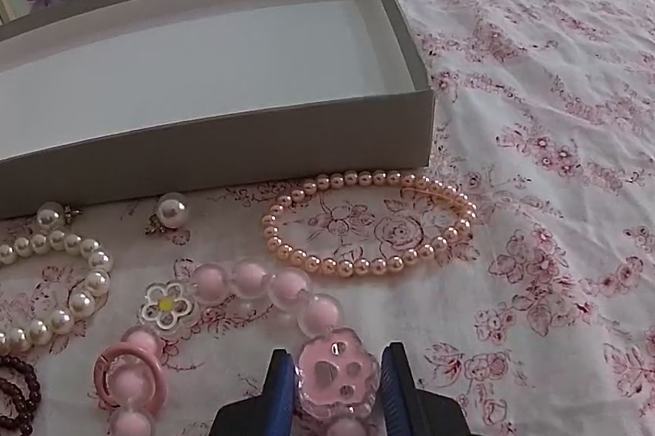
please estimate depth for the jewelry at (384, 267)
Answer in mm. Roughly 150 mm from the viewpoint.
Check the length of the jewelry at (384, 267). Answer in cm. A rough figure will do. Estimated 7 cm.
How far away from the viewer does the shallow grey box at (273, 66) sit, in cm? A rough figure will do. Close to 24 cm.
